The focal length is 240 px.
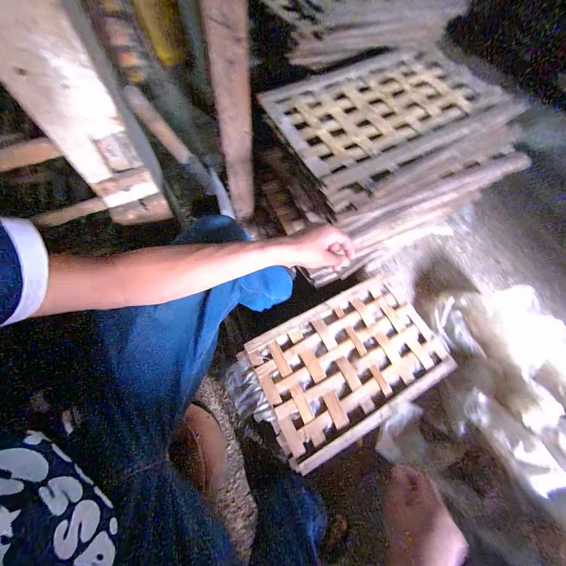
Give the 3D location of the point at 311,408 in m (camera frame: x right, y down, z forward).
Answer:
(0.078, 0.338, 0.654)

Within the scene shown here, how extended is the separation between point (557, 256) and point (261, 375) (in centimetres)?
121.4

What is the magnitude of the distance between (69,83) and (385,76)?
29.26 inches

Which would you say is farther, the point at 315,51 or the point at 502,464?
the point at 315,51

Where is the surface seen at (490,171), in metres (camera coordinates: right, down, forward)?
(0.541, -0.289, 0.634)

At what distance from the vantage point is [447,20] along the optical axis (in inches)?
30.81

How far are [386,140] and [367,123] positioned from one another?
6.8 centimetres

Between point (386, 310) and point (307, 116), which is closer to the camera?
point (307, 116)

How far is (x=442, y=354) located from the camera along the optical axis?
738 millimetres

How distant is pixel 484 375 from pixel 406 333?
0.245 m

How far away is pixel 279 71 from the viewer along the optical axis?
73.0cm

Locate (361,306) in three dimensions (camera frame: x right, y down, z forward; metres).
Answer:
(0.257, 0.077, 0.791)

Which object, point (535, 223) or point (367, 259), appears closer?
point (367, 259)

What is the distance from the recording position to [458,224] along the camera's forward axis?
1.028 metres

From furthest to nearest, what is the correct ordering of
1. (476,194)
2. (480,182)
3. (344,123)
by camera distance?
(476,194) → (480,182) → (344,123)

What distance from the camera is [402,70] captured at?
66.5 centimetres

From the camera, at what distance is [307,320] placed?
75.7 centimetres

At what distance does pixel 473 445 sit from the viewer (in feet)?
2.093

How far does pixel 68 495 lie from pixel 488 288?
1.251 m

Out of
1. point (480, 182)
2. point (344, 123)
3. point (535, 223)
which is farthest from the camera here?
point (535, 223)

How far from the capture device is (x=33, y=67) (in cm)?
21.2

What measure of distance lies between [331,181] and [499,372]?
736mm

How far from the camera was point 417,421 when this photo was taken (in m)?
0.713
